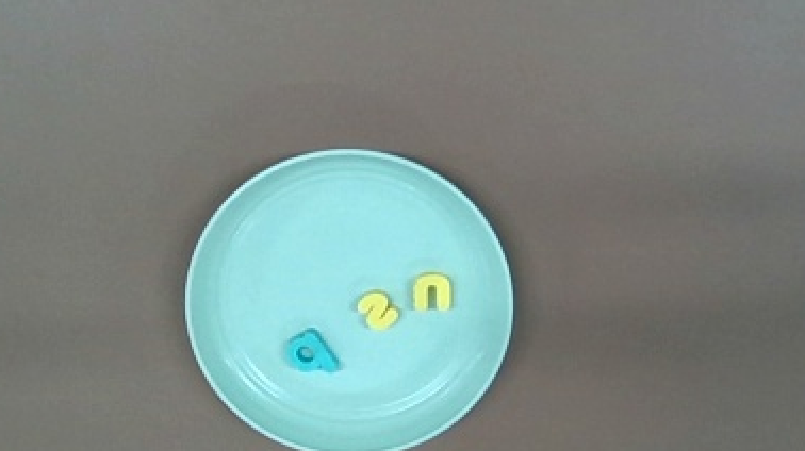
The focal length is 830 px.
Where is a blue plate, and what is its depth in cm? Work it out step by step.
Pixel: (352, 294)
Opposite edges: (186, 303), (512, 303)
Size in the image = 512 - 186 = 326 px
Actual size ≈ 19.6 cm
Distance from the camera = focal length · actual size / size in the image = 830 · 19.6 / 326 = 49.9 cm
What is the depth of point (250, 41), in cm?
47.5
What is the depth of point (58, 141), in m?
0.488
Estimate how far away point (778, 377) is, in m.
0.543
